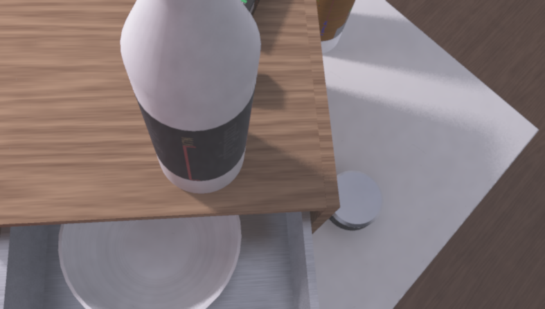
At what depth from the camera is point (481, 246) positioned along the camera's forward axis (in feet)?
5.714

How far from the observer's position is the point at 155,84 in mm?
257

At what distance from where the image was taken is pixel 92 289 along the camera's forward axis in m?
0.503

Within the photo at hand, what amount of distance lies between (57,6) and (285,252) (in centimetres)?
34.6

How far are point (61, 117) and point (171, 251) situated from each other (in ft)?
0.627

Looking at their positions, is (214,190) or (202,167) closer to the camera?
(202,167)

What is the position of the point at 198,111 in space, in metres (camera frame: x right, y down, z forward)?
(-0.040, -0.023, 0.273)

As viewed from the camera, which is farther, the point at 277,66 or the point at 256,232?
the point at 256,232

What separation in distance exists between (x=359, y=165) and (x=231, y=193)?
0.383 metres

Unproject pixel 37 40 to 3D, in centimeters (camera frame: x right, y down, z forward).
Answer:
(-21.9, -10.6, 47.0)

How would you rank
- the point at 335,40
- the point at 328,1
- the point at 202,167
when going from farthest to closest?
the point at 335,40 → the point at 328,1 → the point at 202,167

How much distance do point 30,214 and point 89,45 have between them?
164 mm

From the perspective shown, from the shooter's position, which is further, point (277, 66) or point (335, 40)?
point (335, 40)

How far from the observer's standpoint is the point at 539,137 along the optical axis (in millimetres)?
1902

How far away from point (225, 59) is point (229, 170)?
16.6 centimetres

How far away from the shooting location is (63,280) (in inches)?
21.18

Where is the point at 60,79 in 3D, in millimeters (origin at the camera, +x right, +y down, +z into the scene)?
(-193, -68, 460)

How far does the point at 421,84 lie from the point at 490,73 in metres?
1.295

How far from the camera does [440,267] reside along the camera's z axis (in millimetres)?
1704

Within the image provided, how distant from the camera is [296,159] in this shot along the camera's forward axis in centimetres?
45.9

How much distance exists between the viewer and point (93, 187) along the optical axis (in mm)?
432

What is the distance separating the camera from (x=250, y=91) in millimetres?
295

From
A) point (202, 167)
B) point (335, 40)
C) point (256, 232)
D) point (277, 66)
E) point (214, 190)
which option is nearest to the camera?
point (202, 167)
